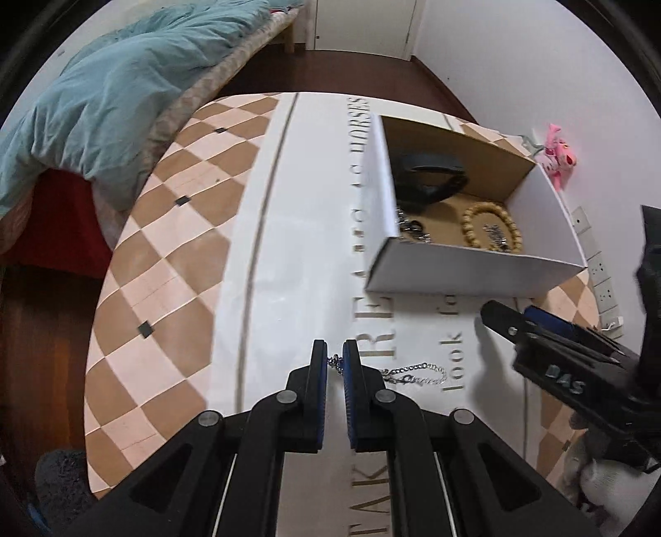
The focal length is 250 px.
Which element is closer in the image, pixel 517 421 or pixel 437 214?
pixel 517 421

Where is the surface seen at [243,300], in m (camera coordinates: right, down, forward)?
(-0.062, 0.013, 0.168)

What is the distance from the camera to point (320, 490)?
0.395ft

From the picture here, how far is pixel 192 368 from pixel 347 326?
110 mm

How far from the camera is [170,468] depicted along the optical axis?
1.82 inches

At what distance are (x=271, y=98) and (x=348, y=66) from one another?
5.461 ft

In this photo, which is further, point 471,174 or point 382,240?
point 471,174

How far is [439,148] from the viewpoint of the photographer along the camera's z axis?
7.18 inches

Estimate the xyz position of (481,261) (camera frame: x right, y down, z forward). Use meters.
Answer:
(0.085, -0.011, 0.127)

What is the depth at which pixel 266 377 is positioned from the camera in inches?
5.86

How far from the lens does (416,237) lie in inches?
7.79

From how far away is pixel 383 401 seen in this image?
77mm

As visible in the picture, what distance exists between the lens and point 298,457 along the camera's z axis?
12.9 centimetres

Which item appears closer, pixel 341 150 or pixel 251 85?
pixel 341 150

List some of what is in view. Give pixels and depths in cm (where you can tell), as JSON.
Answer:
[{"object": "thin chain bracelet", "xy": [417, 374]}, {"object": "white printed cloth", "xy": [306, 248], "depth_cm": 18.8}]

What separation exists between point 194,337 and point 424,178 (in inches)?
8.26

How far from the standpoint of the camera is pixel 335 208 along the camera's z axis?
206 mm

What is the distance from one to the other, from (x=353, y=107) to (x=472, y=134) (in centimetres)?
18.4
